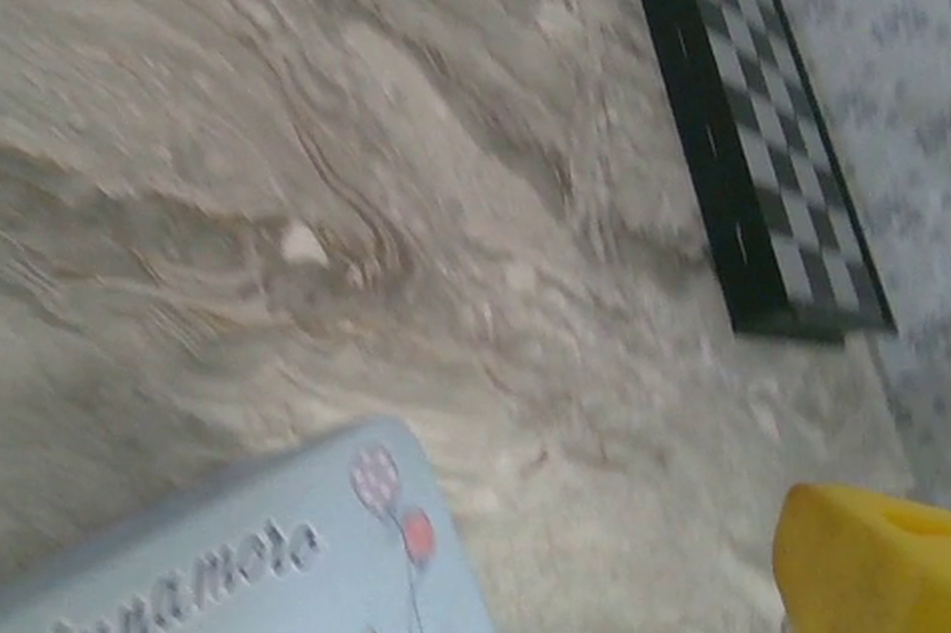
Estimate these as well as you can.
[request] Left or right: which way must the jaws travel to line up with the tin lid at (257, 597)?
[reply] left
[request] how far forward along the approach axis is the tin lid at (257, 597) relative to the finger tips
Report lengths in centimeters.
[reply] about 5.2cm
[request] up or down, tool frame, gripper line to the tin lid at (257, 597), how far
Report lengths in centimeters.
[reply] down by 7.4cm
